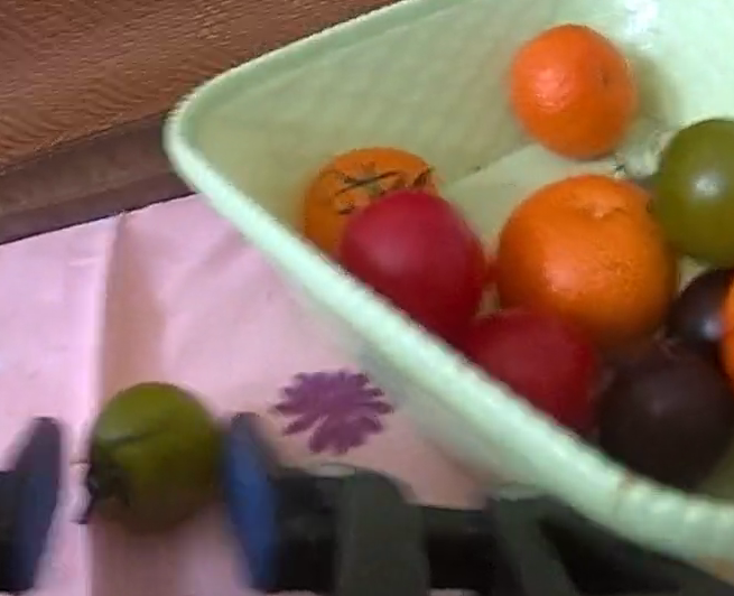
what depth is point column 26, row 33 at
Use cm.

31.0 centimetres

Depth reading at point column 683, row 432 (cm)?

13.3 centimetres

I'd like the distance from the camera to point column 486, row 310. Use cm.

17.6 centimetres

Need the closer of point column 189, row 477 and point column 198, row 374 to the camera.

point column 189, row 477

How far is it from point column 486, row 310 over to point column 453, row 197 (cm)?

6.9 centimetres

